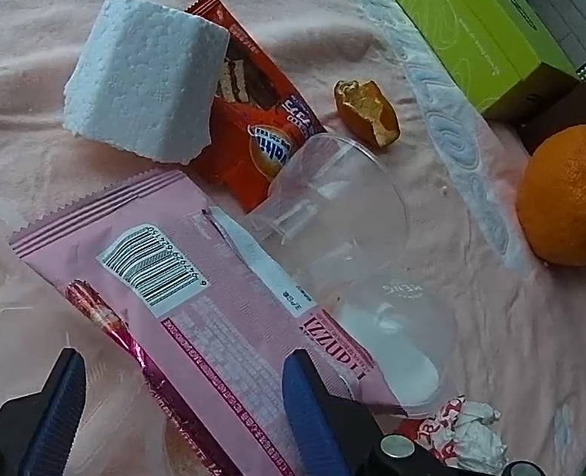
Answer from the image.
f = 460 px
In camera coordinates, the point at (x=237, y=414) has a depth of 10.3 cm.
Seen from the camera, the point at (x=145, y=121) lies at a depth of 17.3 cm.
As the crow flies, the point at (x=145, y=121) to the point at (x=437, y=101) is 29.0 cm.
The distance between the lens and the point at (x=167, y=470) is 15.0 cm.
